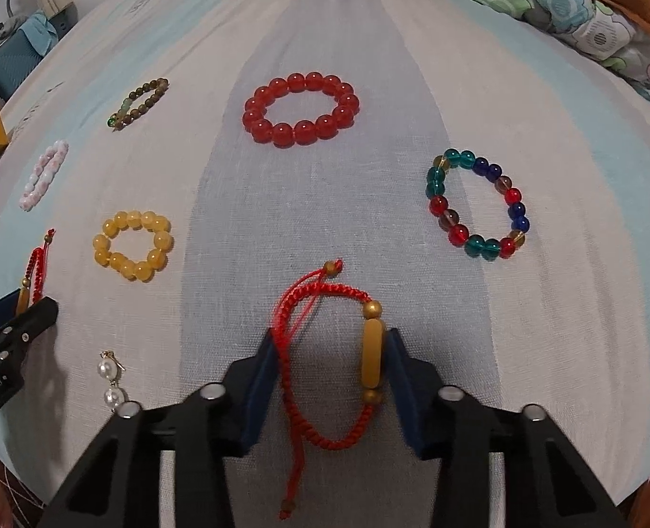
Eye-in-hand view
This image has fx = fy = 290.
distance camera point column 451, row 213
(in millimetres) A rough figure will do.
133
Tell me the distance between point column 160, row 192 and point column 266, row 436. (in millimetres) A rough figure will do.
142
From where this photo was taken, how far away is point column 160, row 192 (millimetres)? A rough figure will do.
150
How far is point column 103, row 143 from point column 519, row 129 (millimetres)? A rough figure will do.
330
Which is the more distant of point column 519, row 129 and point column 318, row 393?
point column 519, row 129
Between point column 133, row 389 and point column 451, row 213, how far is it (millimetres)? A rough figure will do.
178
camera to point column 103, row 143 longer than camera to point column 266, row 436? Write 1 for yes and 0 for no.
1
